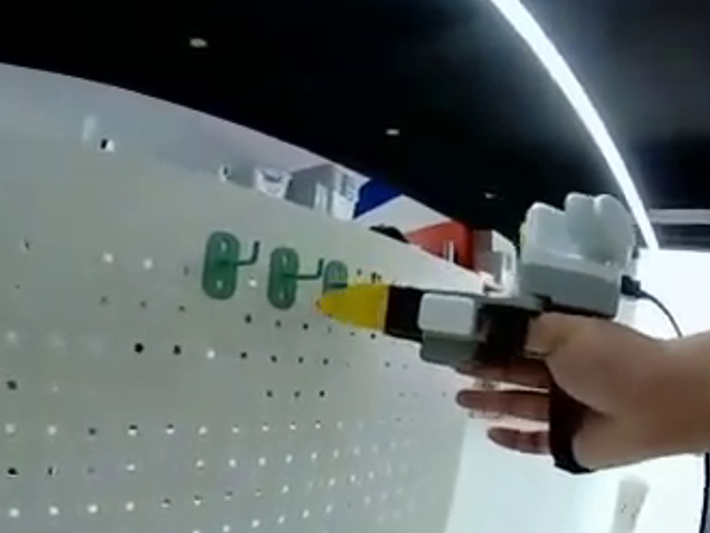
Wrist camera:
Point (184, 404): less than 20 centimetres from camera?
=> no
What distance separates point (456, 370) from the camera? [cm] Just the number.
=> 29
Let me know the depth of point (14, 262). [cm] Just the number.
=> 20
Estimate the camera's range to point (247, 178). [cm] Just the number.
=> 287
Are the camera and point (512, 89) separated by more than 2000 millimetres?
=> yes
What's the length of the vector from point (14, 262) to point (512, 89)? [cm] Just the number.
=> 326
